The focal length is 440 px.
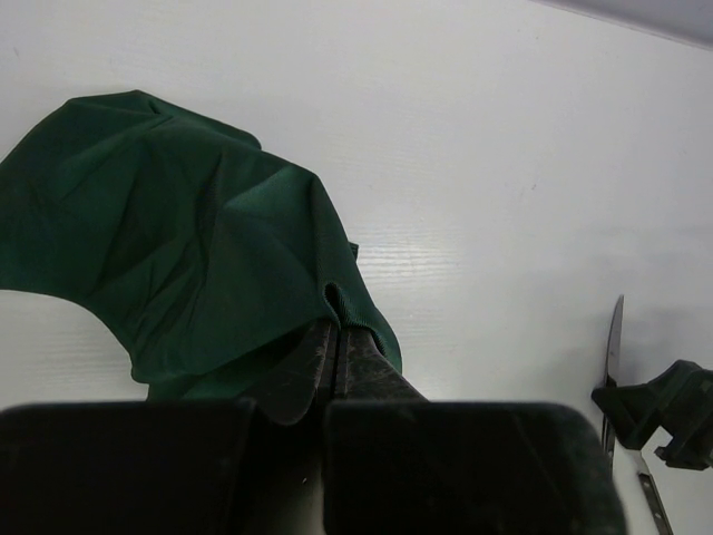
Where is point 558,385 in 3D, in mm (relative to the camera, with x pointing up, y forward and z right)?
(-119, 464, 213)

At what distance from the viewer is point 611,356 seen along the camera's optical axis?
0.491 meters

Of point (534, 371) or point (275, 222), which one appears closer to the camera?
point (275, 222)

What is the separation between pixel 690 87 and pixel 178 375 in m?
0.649

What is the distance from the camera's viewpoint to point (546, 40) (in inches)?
17.70

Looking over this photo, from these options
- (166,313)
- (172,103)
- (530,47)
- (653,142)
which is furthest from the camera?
(653,142)

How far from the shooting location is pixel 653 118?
1.667ft

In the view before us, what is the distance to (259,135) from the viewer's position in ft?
1.142

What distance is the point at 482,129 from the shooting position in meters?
0.423

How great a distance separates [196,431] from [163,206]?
290 millimetres

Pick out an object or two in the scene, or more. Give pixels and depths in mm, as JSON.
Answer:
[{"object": "napkin", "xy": [168, 234], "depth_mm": 293}]

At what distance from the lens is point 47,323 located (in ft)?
0.982

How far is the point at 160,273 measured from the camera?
292 millimetres

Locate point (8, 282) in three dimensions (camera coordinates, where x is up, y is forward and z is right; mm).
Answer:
(-6, 279, -228)

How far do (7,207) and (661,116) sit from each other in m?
0.643

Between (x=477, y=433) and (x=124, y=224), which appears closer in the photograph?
(x=477, y=433)

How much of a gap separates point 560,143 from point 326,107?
257 millimetres

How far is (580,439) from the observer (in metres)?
0.032
